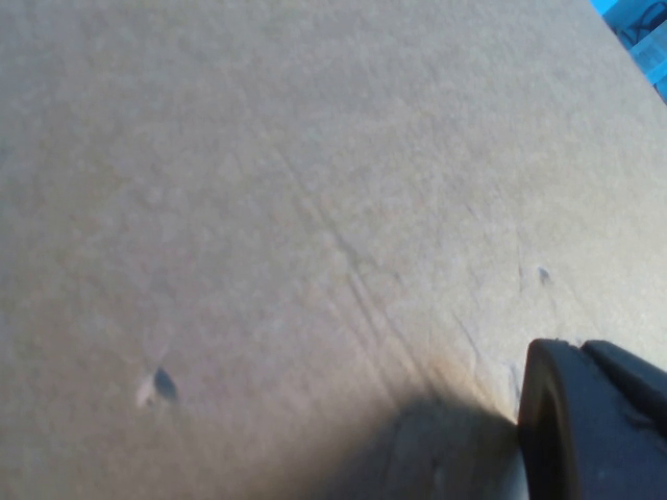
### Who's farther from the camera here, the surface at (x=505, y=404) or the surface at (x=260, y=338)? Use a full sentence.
Comparing the surface at (x=505, y=404) with the surface at (x=260, y=338), the object at greater depth is the surface at (x=505, y=404).

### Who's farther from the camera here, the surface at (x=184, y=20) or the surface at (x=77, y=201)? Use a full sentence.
Comparing the surface at (x=184, y=20) with the surface at (x=77, y=201), the object at greater depth is the surface at (x=184, y=20).

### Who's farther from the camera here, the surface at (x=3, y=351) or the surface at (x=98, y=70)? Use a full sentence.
Comparing the surface at (x=3, y=351) with the surface at (x=98, y=70), the object at greater depth is the surface at (x=98, y=70).

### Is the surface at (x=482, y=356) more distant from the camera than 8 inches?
no

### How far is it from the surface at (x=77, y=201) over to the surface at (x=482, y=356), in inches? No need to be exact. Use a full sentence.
The real-world distance between the surface at (x=77, y=201) and the surface at (x=482, y=356) is approximately 3 inches.

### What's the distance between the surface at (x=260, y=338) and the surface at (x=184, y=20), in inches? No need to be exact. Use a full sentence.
The segment joining the surface at (x=260, y=338) and the surface at (x=184, y=20) has a length of 3 inches.

